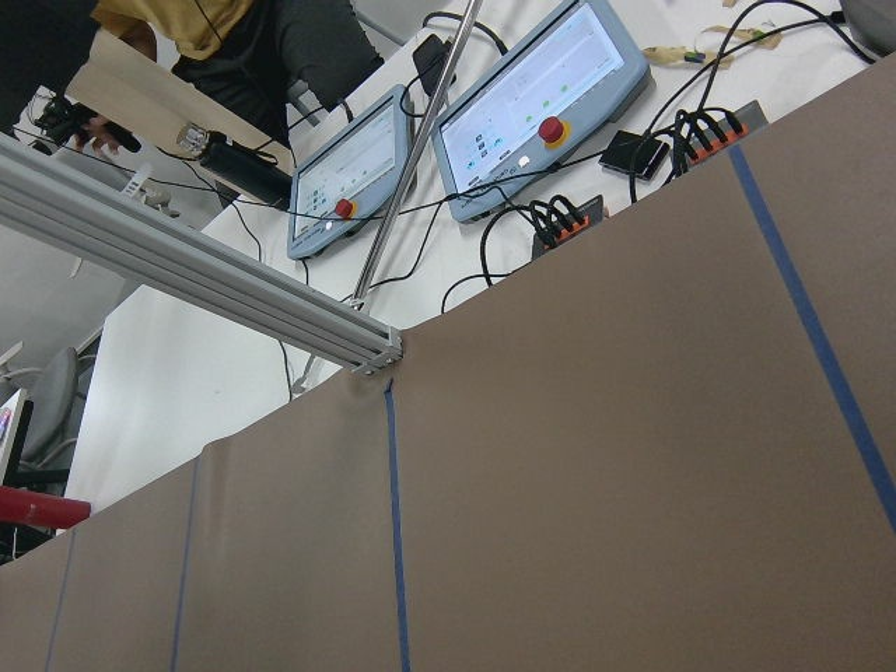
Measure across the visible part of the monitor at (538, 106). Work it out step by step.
Real size ≈ 29.0 cm
Edge pixels: (447, 190), (624, 28)
Apparent size = √((624 - 447)² + (190 - 28)²) = 240 px
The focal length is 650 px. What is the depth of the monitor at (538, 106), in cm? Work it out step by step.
Depth = focal length × real size / apparent size = 650 × 29.0 / 240 = 78.5 cm
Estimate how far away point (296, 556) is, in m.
0.708
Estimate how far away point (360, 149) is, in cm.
108.8
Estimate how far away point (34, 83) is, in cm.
106.7
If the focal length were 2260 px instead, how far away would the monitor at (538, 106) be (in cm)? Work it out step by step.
Depth = focal length × real size / apparent size = 2260 × 29.0 / 240 = 273.1 cm
